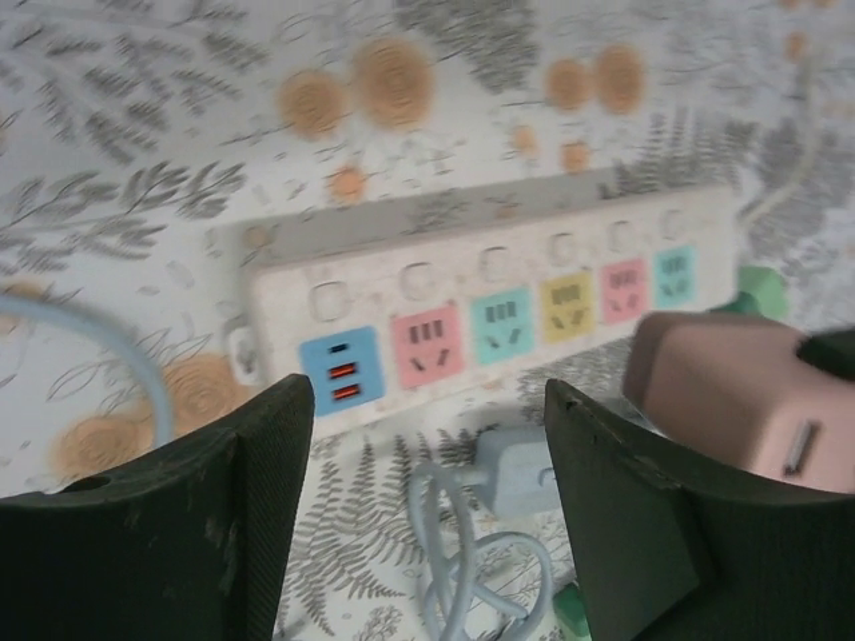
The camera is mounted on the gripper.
How wide is the white power strip where the fingers would close on it? [mm] Roughly is fine.
77mm
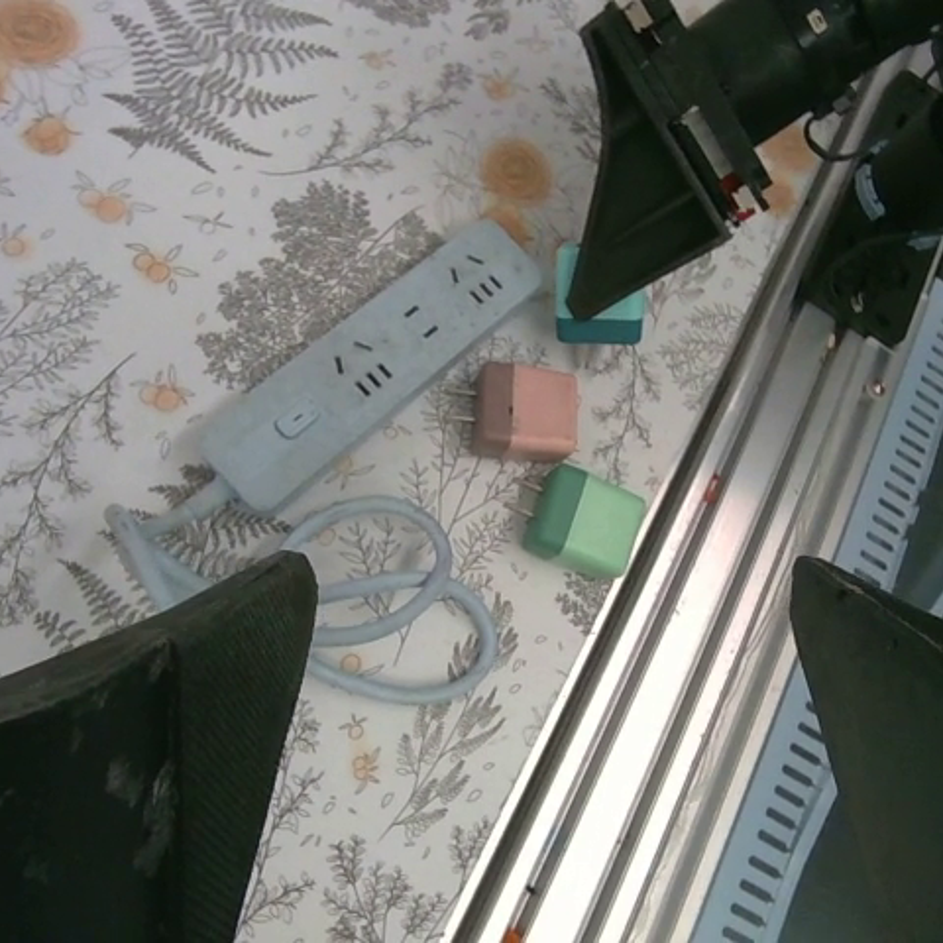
How wide is the grey-blue power strip at 342,388 where the fingers would close on it? [mm] Roughly is fine.
45mm
